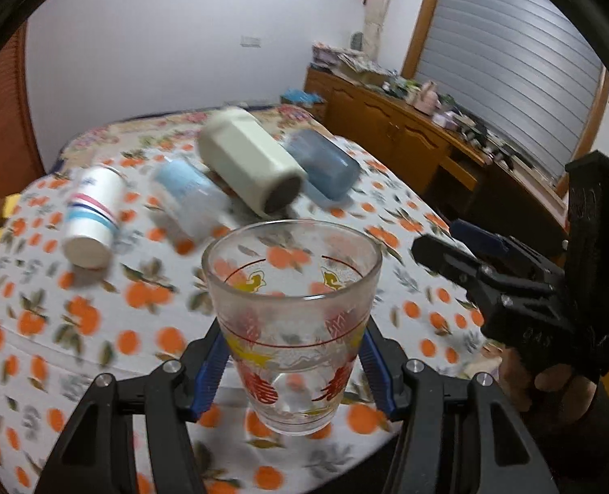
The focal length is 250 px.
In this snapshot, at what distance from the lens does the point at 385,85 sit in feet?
5.107

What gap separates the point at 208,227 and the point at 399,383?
0.220 m

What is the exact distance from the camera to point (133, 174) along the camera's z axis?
27.9cm

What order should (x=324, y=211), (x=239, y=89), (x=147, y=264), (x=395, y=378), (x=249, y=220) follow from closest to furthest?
(x=395, y=378), (x=147, y=264), (x=249, y=220), (x=324, y=211), (x=239, y=89)

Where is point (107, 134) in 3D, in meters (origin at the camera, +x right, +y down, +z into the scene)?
(-0.926, -0.543, 0.812)

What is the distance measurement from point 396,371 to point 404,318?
17.1cm

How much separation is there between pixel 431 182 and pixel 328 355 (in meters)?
1.504

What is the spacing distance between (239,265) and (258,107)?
1621 millimetres

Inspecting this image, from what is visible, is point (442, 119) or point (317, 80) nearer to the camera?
point (442, 119)

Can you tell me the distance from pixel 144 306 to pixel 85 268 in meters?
0.086

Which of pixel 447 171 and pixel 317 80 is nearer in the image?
pixel 447 171

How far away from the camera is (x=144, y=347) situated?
0.148 meters

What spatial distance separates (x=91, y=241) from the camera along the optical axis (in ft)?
0.497

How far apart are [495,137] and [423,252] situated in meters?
1.706

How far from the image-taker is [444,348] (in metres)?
0.212

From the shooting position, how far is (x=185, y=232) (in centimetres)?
21.5

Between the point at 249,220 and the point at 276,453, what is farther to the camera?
the point at 249,220

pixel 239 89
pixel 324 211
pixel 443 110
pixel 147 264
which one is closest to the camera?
pixel 147 264

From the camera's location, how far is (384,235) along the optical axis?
309mm

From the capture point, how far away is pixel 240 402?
0.144m

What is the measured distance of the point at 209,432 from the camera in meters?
0.123

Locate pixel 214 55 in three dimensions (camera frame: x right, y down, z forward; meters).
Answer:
(-0.704, -1.551, 1.464)

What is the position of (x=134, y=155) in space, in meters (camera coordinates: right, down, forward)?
(-0.268, -0.148, 0.310)
